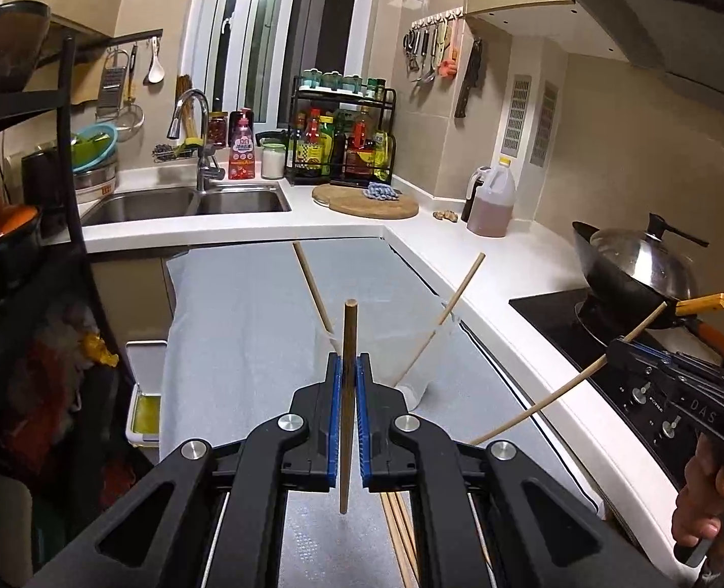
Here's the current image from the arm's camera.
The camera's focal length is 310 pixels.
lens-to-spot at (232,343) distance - 445 mm
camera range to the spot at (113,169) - 811 mm
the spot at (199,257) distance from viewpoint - 641 mm
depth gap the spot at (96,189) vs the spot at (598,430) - 446 mm
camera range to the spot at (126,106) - 767 mm
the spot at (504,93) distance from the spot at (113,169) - 1434 mm
